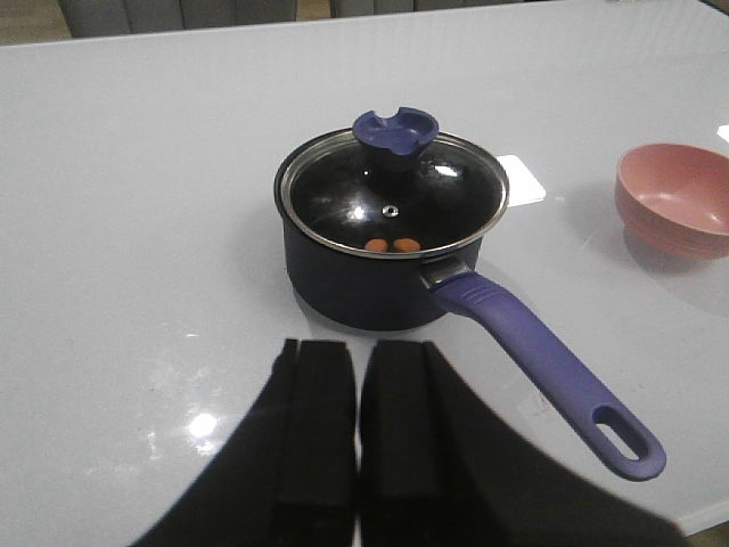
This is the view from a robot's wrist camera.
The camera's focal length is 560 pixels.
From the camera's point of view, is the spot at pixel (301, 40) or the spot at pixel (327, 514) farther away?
the spot at pixel (301, 40)
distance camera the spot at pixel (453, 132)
approx. 25.8 inches
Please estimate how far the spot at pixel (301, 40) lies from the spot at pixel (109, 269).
approx. 19.2 inches
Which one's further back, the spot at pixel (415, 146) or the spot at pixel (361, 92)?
the spot at pixel (361, 92)
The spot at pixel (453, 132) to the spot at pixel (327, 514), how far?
approx. 24.2 inches
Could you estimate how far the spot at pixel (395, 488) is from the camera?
approx. 3.2 inches
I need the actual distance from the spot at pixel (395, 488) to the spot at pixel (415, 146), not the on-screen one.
approx. 12.8 inches
